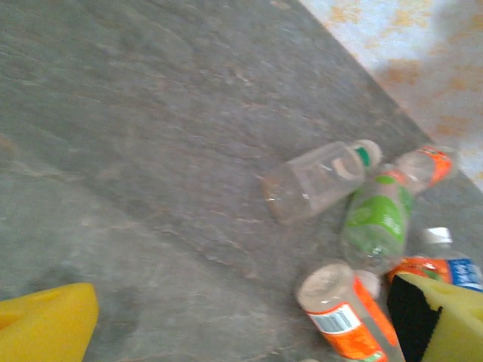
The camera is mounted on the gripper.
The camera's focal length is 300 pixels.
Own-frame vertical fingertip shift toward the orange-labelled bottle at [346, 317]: down
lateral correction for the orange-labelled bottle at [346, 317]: right by 8.9 cm
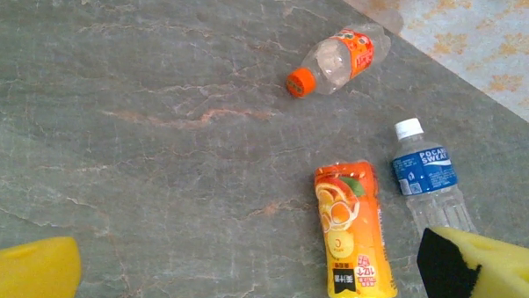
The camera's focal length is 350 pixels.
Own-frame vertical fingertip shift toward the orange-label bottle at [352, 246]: down
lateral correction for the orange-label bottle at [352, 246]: right by 9.6 cm
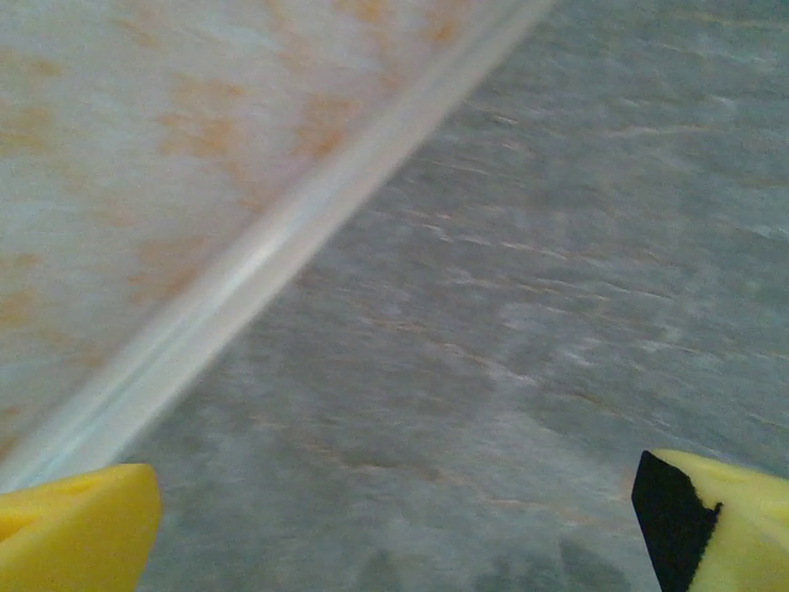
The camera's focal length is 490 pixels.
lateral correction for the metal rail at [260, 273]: left by 7.0 cm
